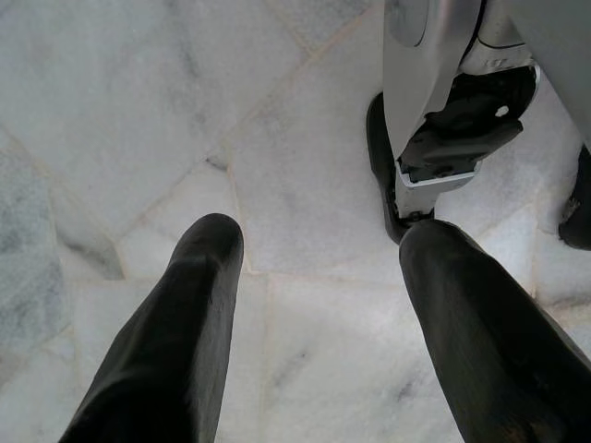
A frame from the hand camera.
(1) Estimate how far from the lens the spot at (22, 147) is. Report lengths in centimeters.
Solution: That's 55.1 centimeters.
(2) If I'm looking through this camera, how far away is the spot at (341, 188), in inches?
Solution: It's roughly 20.6 inches from the lens.
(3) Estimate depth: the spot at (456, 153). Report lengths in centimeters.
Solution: 23.4 centimeters, roughly.
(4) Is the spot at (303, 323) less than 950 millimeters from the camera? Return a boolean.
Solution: True
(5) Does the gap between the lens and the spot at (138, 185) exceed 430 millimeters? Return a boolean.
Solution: True
